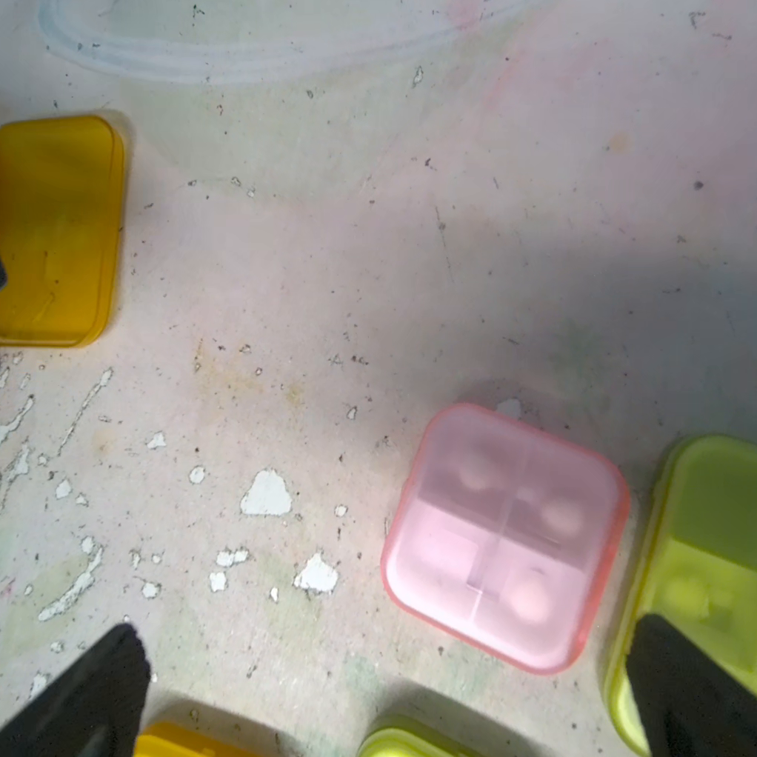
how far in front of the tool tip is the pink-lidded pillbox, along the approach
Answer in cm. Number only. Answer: 6.8
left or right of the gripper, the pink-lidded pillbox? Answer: right
